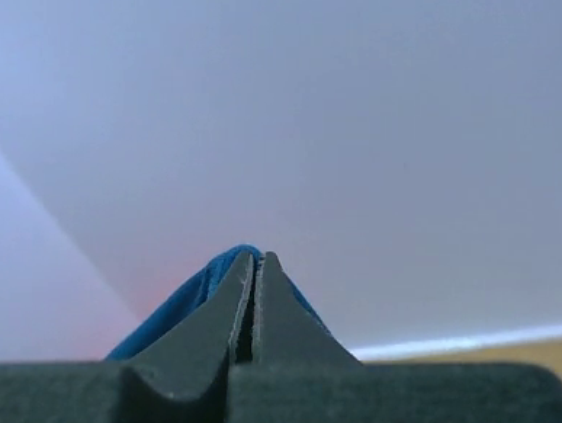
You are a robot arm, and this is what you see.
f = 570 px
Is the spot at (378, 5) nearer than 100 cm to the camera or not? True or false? True.
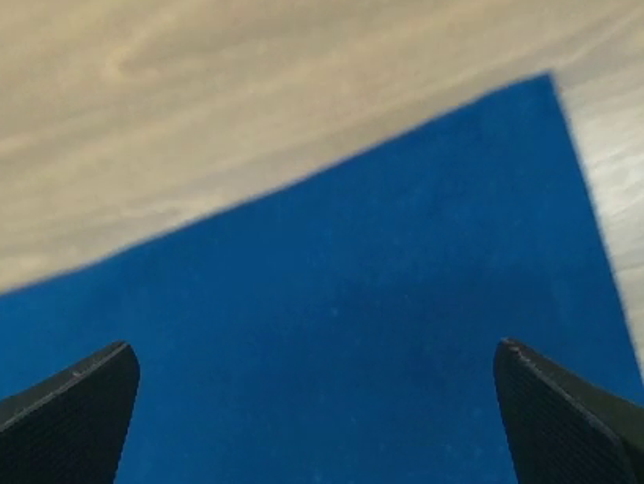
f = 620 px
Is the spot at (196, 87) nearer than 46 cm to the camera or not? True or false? True.
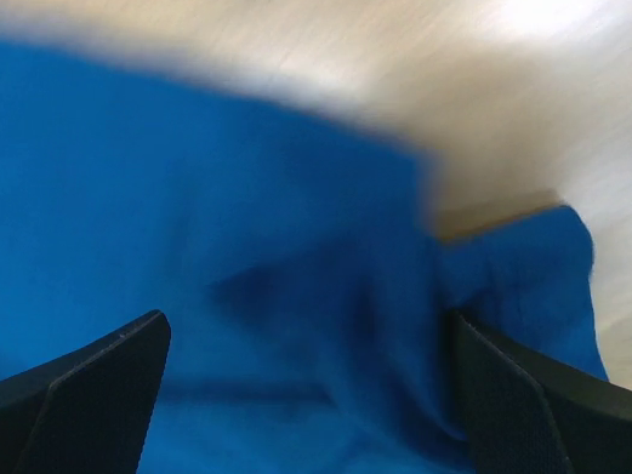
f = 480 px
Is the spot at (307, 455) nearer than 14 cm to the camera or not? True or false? False.
